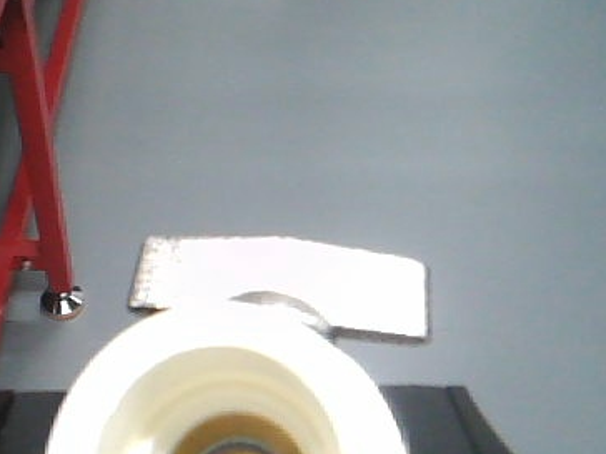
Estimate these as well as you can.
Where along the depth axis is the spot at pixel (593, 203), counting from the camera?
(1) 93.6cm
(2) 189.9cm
2
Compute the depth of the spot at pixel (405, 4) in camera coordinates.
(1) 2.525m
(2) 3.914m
1
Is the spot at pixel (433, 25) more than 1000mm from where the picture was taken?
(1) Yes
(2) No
1
